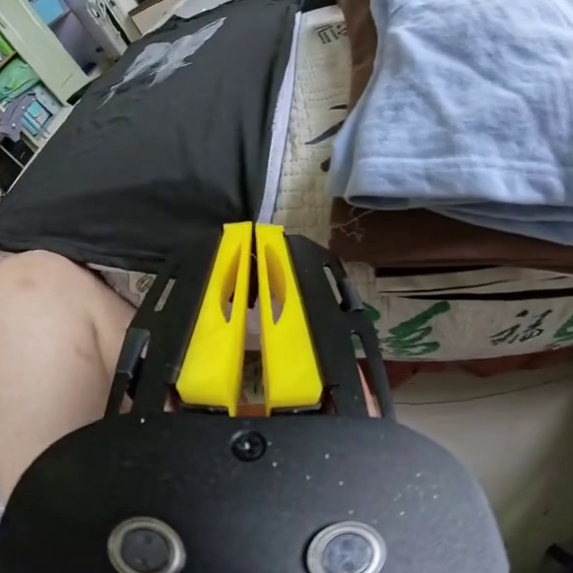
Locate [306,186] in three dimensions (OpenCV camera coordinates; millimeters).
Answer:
(18, -80, 212)

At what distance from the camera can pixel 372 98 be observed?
5.93 inches

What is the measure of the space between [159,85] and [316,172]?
326 mm

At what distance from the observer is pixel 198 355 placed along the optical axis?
69mm

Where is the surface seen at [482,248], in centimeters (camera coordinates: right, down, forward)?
(12.2, -1.7, 14.8)

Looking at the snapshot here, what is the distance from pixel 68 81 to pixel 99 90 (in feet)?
7.683

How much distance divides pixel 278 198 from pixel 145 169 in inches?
5.74

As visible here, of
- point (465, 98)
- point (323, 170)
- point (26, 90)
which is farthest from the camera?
point (26, 90)

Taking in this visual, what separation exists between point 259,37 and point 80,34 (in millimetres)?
3150

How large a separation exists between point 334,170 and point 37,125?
9.097ft

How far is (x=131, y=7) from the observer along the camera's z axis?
112.3cm

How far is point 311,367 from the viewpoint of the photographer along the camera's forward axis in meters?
0.070

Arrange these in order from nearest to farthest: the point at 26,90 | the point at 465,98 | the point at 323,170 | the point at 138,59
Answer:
1. the point at 465,98
2. the point at 323,170
3. the point at 138,59
4. the point at 26,90

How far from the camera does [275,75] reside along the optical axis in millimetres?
250

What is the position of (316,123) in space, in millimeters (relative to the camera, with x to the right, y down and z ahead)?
(33, -152, 230)

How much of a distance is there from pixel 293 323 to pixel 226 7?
2.645 feet

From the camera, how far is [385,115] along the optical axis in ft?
0.469

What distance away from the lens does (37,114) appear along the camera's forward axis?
1413 mm

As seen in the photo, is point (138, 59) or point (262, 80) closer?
point (262, 80)

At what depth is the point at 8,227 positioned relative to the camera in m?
0.296

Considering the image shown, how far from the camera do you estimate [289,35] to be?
11.27 inches

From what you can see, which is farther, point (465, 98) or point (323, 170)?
point (323, 170)

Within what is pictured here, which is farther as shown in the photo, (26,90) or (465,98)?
(26,90)
